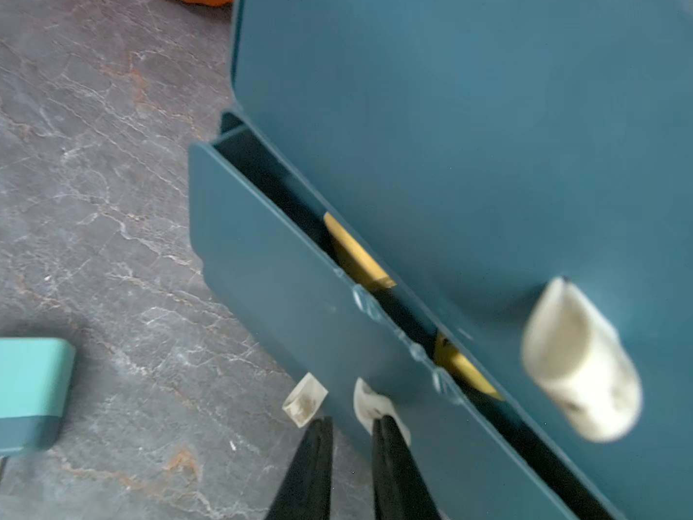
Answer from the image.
which is deeper point (292, 18) or point (23, 106)
point (23, 106)
which is deeper point (397, 150) or point (57, 237)
point (57, 237)
which is deeper point (315, 15) or point (174, 169)
point (174, 169)
Now find how far point (397, 150) is from point (315, 15). [centimeters]
2.8
Compute the depth of point (315, 470) in camera coordinates. [centimeters]
7.0
